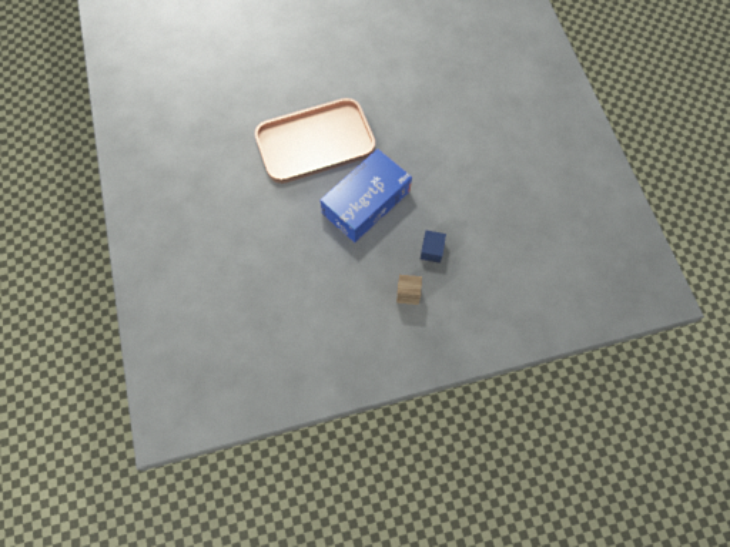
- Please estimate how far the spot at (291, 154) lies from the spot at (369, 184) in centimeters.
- about 14.8 cm
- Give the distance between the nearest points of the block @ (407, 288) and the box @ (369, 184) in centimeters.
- about 8.9 cm
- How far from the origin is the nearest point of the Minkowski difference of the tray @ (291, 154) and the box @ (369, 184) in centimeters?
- about 1.8 cm
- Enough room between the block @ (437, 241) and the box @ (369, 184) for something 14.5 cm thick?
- no
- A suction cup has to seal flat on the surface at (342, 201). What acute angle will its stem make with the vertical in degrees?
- about 0°
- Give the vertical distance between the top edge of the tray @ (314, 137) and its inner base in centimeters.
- about 1.2 cm
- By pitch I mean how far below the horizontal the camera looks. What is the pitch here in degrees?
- about 68°
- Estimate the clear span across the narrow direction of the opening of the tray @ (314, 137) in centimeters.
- about 10.1 cm
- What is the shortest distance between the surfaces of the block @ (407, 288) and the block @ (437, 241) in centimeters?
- about 4.2 cm
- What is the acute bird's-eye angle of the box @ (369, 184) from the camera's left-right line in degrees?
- about 46°
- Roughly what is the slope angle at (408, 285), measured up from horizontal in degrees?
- about 1°
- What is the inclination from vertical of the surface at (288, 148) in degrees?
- about 90°
